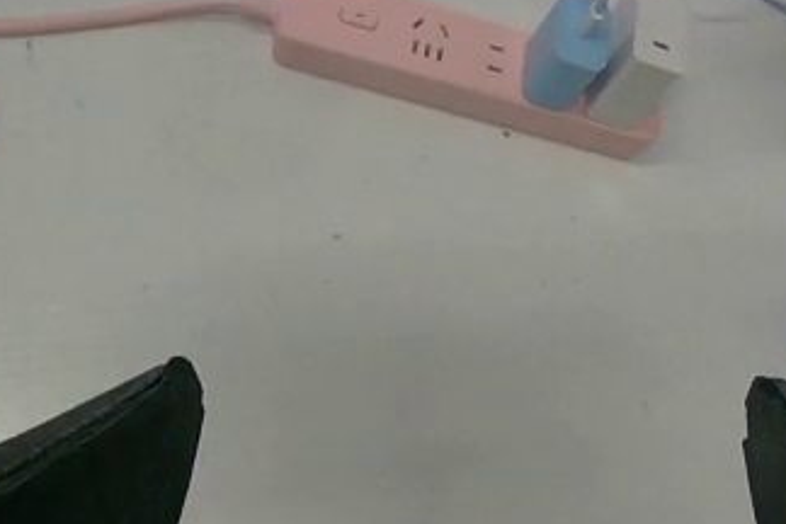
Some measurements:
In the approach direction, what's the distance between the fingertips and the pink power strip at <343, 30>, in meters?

Something like 0.302 m.

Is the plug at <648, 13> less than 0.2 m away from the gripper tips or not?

no

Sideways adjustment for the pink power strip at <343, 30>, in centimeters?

Approximately 7.8 cm left.

